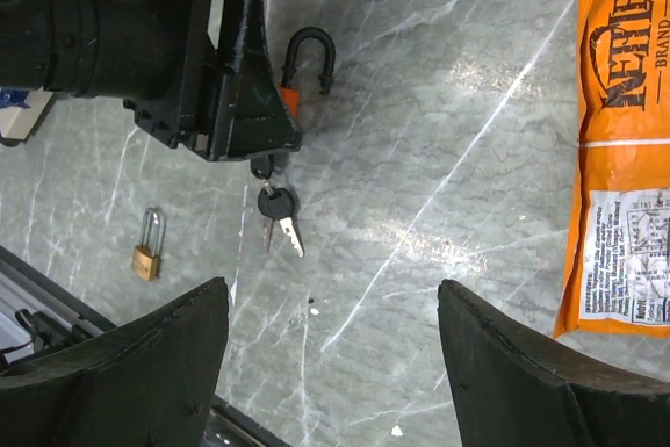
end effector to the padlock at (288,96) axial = 19cm.
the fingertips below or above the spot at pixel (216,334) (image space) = Above.
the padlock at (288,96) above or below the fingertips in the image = Above.
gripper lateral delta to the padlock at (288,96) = 4cm to the left.
